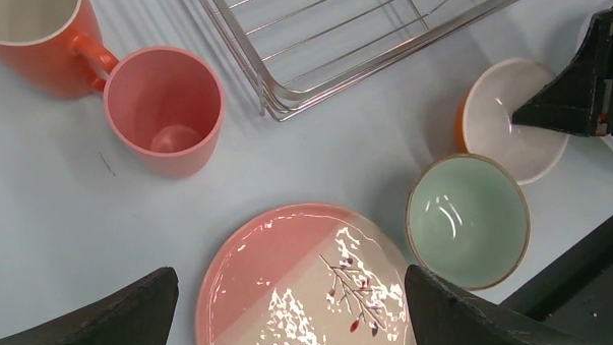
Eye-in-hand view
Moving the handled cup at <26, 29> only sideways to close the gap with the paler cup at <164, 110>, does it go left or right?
right
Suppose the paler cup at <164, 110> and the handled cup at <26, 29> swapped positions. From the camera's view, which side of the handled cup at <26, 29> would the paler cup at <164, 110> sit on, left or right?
left
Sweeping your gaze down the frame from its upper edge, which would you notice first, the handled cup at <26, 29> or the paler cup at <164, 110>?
the handled cup
